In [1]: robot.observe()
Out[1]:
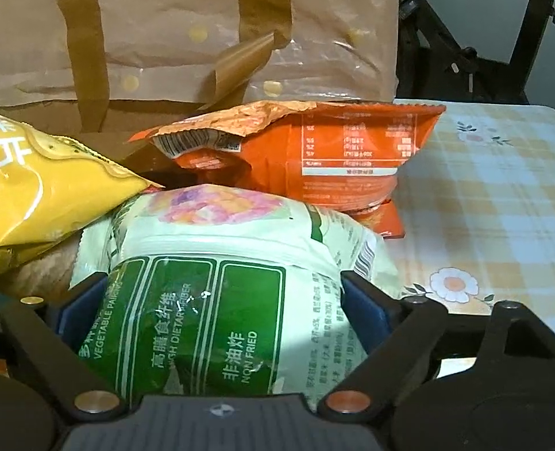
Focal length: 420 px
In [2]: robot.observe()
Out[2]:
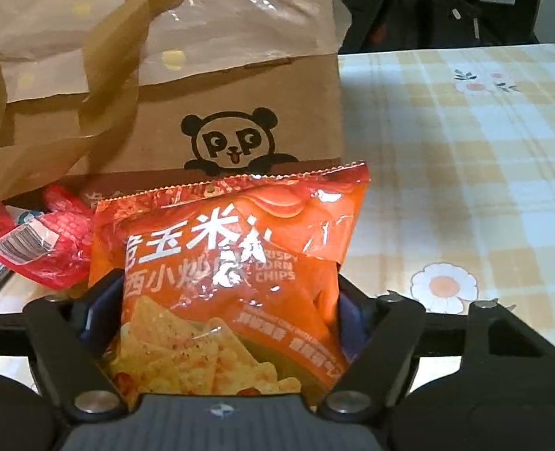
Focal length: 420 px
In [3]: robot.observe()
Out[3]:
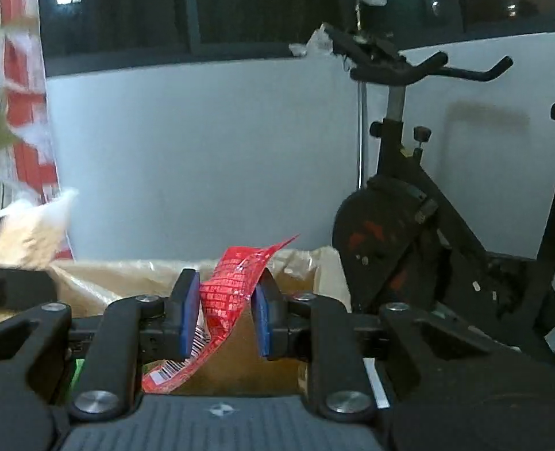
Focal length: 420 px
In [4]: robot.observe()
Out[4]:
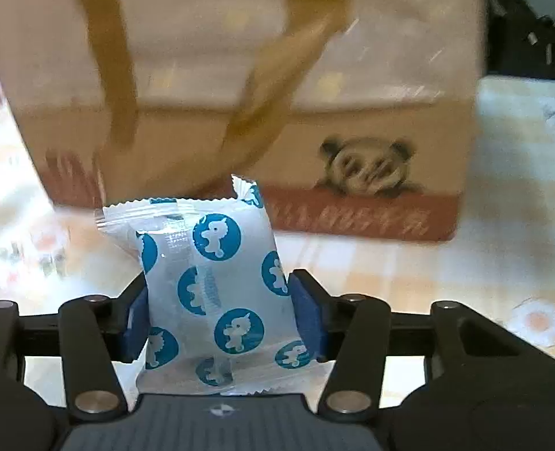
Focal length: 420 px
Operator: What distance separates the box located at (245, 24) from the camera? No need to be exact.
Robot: 18 centimetres
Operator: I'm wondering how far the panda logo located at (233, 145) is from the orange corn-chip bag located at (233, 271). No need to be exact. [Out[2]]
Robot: 11 centimetres
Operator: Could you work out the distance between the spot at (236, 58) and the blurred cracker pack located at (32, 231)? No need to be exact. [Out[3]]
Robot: 132 centimetres
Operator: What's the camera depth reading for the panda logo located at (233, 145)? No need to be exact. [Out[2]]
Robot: 20 centimetres
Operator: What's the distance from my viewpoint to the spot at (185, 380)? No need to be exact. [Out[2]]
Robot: 9 centimetres
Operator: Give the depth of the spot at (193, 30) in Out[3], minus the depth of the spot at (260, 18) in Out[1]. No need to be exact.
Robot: 113 centimetres
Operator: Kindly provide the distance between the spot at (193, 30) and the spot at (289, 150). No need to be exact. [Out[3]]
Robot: 54 centimetres
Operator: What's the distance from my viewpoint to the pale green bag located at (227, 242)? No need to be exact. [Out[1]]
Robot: 12 centimetres
